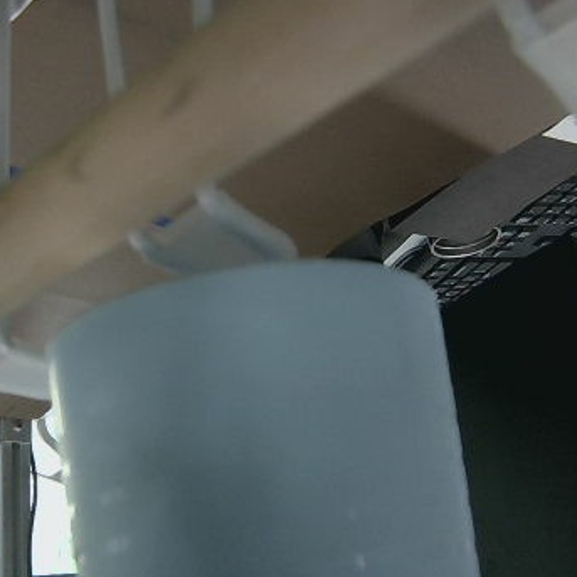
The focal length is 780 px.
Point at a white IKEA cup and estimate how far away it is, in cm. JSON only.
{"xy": [261, 446], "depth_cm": 9.6}
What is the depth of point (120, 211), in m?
0.081
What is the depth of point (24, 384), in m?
0.179
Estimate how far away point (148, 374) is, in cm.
10.2
